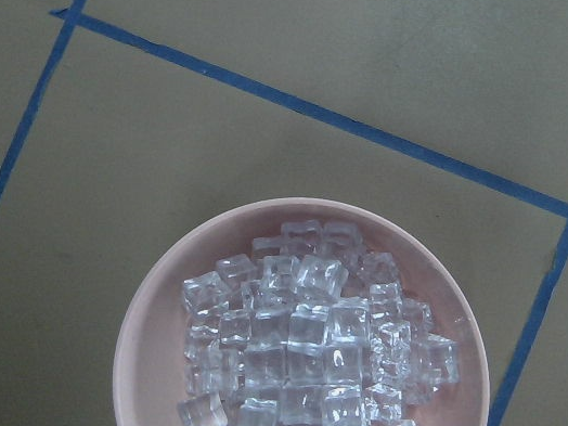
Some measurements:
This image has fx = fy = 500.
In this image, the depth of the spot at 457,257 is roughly thirty-six centimetres.
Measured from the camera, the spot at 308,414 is thirty-one centimetres away.
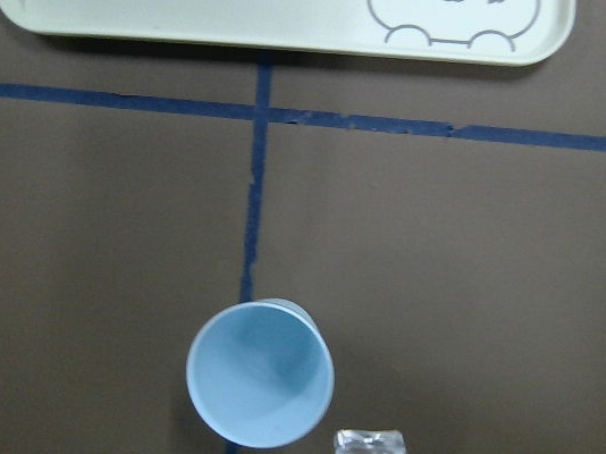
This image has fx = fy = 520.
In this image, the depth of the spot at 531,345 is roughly thirty-four centimetres.
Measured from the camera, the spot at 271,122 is thirty-five centimetres away.
